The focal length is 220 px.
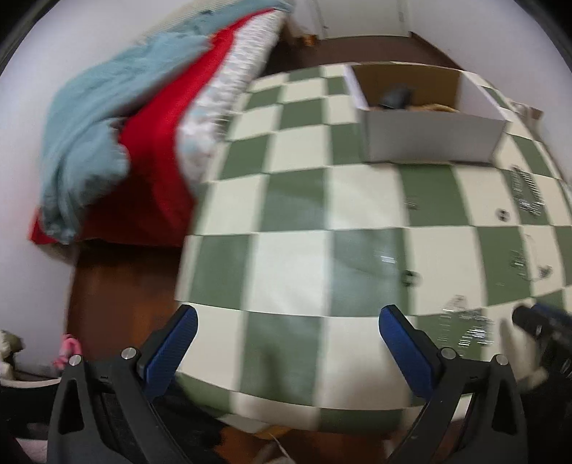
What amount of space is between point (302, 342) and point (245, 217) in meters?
0.136

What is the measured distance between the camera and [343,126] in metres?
0.251

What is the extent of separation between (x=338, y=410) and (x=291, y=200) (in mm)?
196

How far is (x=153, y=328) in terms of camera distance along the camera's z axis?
68.8cm

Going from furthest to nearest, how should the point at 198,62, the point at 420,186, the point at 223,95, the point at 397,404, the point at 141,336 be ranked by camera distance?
1. the point at 141,336
2. the point at 198,62
3. the point at 223,95
4. the point at 420,186
5. the point at 397,404

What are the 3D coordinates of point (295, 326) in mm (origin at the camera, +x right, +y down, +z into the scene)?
(7, 76, 167)

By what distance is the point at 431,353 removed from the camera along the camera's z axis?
0.200 ft

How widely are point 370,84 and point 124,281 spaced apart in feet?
3.798

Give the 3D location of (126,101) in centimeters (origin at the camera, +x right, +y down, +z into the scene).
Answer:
(-40.4, -33.8, 38.1)

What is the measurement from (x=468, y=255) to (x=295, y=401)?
19.1 centimetres

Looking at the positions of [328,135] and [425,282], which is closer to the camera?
[425,282]

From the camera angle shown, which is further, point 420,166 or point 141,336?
point 141,336

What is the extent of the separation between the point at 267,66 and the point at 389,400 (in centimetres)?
195.7

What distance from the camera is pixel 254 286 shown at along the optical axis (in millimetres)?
193

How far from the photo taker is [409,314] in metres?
0.144

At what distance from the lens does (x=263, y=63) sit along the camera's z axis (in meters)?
0.567

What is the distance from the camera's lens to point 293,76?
352 mm

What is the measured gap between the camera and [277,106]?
1.021 feet

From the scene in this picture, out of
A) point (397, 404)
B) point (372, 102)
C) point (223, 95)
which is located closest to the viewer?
point (397, 404)

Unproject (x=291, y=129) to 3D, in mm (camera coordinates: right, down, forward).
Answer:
(8, -137, 274)

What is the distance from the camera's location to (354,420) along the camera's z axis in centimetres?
11.8

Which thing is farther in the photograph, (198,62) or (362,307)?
(198,62)

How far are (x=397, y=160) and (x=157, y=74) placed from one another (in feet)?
2.116
